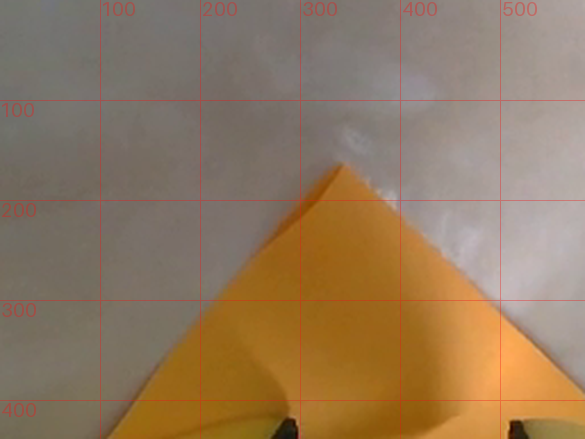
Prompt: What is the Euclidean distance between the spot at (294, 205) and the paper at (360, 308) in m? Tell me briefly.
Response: My estimate is 0.015 m.

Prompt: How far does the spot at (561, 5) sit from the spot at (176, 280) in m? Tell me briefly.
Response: I'd say 0.048 m.

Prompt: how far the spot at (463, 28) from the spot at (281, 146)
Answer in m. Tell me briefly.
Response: Roughly 0.022 m in a straight line.

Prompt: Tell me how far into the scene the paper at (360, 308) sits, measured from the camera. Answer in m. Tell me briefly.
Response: Its depth is about 0.093 m.

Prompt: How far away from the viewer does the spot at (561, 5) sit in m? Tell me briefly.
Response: 0.091 m.

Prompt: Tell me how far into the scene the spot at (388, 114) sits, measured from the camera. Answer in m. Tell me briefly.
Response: About 0.086 m.

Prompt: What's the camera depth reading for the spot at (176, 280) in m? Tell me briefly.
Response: The spot at (176, 280) sits about 0.082 m away.

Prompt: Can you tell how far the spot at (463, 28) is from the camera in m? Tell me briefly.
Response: It's about 0.086 m away.

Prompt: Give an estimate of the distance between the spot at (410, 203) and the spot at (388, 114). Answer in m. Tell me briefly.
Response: Just about 0.011 m.

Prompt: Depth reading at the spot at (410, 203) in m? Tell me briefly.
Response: Close to 0.092 m.

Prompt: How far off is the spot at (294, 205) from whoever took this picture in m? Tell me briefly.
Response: Approximately 0.085 m.

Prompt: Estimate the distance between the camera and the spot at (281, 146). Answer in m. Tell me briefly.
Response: About 0.082 m.

